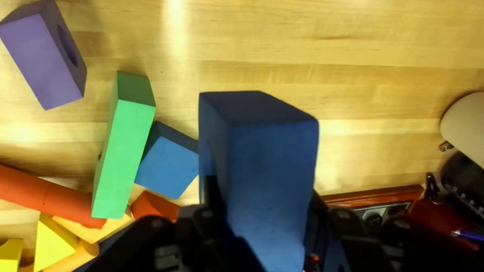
1. In the robot's view, is the long green block at [130, 120] narrower than 8 cm?
(A) Yes
(B) No
A
2. Is the purple block at [32, 30] to the left or right of the long green block at [130, 120] in the image?
(A) right
(B) left
B
3. The purple block at [32, 30] is the goal; which way does the blue block at [259, 134] move relative to the camera: farther or closer?
(A) farther
(B) closer
A
4. Direction in the image for moving the purple block at [32, 30] to the long green block at [130, 120]? Select up or down.
(A) down
(B) up
A
